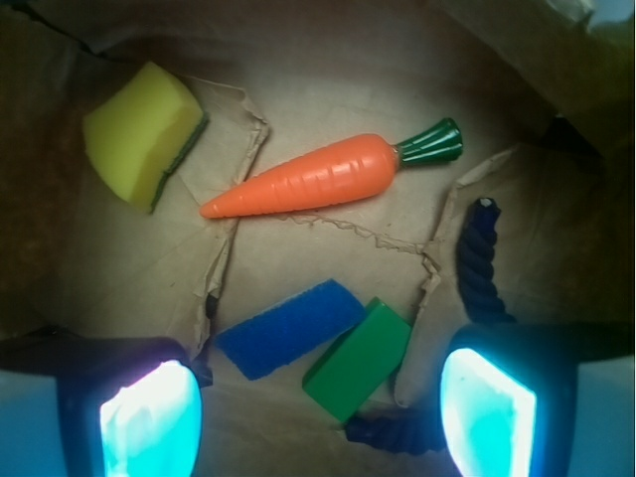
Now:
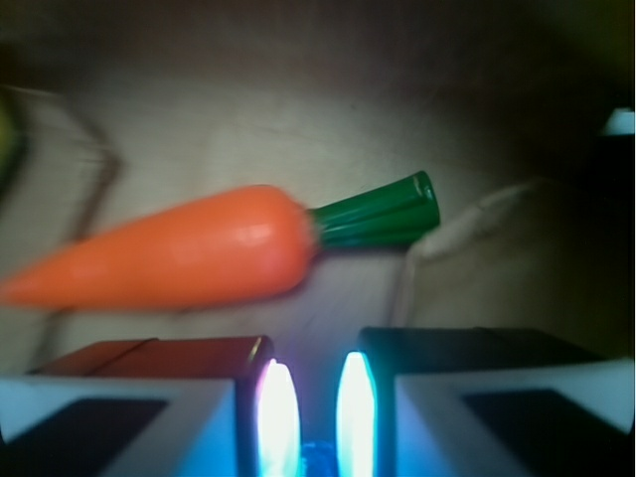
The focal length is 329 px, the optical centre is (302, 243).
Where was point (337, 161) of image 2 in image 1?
[406, 130]
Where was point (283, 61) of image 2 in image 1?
[376, 68]
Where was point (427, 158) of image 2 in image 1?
[457, 128]
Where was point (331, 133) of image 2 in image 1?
[402, 113]
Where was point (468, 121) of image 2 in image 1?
[482, 107]
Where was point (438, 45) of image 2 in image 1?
[469, 66]
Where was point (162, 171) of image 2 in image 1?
[299, 136]
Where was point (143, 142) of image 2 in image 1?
[285, 117]
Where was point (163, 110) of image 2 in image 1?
[297, 96]
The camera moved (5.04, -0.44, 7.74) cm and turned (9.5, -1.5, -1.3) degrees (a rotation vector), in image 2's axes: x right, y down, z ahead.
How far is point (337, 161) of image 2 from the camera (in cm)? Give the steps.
Match in image 1: (406, 130)
Lens distortion: small
Without the rotation = (406, 130) rotated by (-9.5, 1.5, 1.3) degrees = (413, 190)
Parallax in x = 413 - 337 = 76 px
Pixels from centre = 413 - 302 = 111 px
Depth = (focal length * move right - pixels from centre * move ahead) / parallax = (329 * 5.04 - 111 * 7.74) / 76 = (1658.16 - 859.14) / 76 = 799.02 / 76 = 10.5 cm
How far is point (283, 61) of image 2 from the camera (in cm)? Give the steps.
Match in image 1: (376, 68)
Lens distortion: small
Without the rotation = (376, 68) rotated by (-9.5, 1.5, 1.3) degrees = (383, 134)
Parallax in x = 383 - 283 = 100 px
Pixels from centre = 383 - 302 = 81 px
Depth = (focal length * move right - pixels from centre * move ahead) / parallax = (329 * 5.04 - 81 * 7.74) / 100 = (1658.16 - 626.94) / 100 = 1031.22 / 100 = 10.3 cm
